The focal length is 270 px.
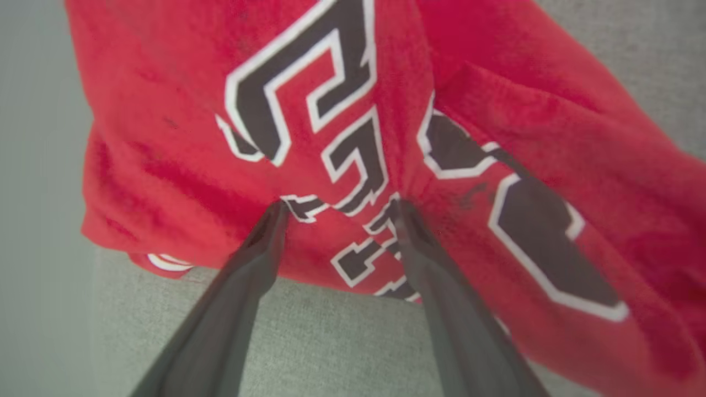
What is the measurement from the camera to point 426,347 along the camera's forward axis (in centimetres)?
11.4

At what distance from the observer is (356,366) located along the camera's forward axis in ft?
0.407

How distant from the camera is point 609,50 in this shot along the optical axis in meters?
0.093

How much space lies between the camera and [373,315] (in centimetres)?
11.9

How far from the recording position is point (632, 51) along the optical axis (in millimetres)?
91

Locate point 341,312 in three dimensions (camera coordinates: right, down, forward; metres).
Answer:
(-0.004, 0.056, 0.124)

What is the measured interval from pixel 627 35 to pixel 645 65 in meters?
0.013

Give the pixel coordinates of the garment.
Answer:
(496, 110)

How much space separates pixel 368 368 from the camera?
122mm

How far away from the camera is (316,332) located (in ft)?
0.421

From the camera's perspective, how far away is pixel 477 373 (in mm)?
54

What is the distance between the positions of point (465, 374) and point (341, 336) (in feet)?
0.265

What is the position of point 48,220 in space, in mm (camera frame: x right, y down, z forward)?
(-373, 38, 314)
